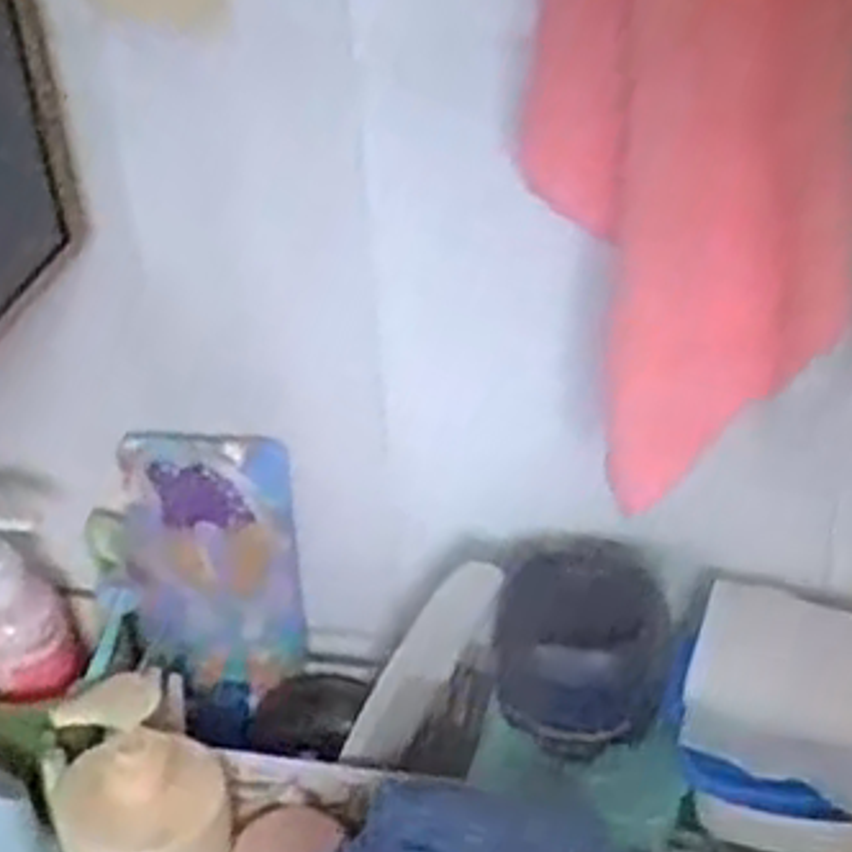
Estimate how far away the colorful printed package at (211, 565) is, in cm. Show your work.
Endpoints: (227, 434), (254, 699)
True size ≈ 12.9 cm
Size in the image = √((254 − 227)² + (699 − 434)²) = 266 px
Focal length ≈ 1500 px
Depth = focal length × true size ÷ size in the image = 1500 × 12.9 ÷ 266 = 72.7 cm
